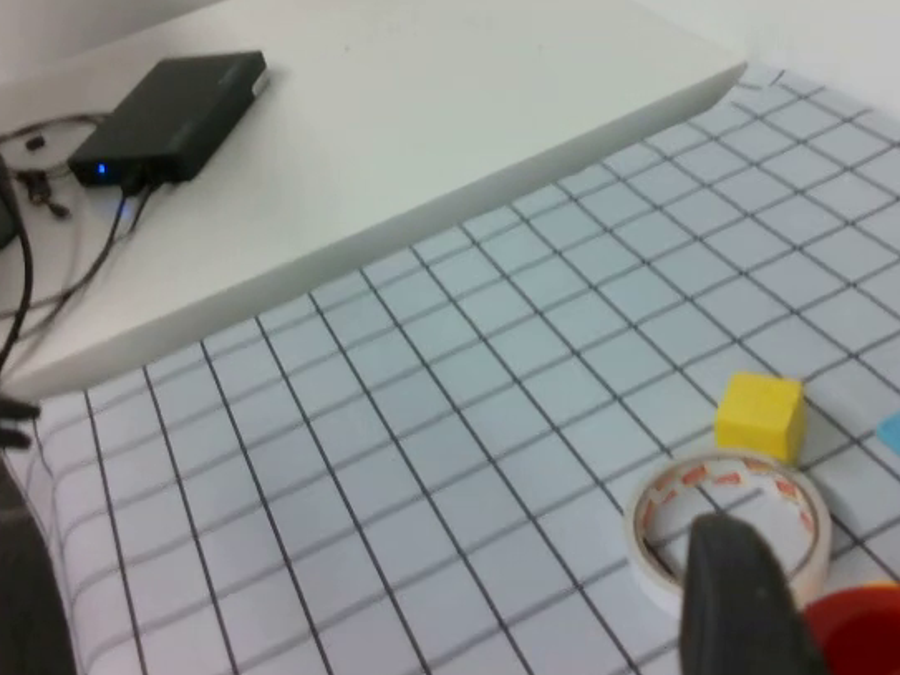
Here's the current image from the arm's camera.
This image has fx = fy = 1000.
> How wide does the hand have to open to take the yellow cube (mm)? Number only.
41
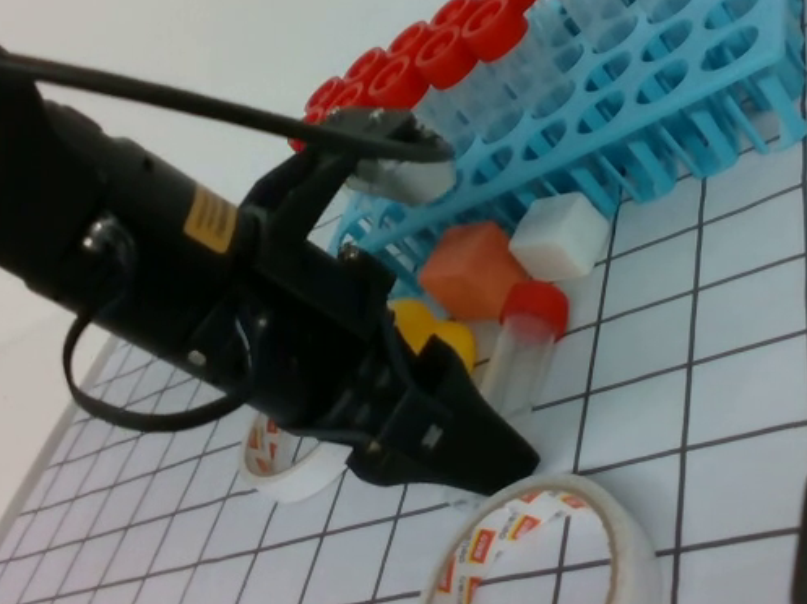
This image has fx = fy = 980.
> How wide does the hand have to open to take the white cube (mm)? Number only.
40
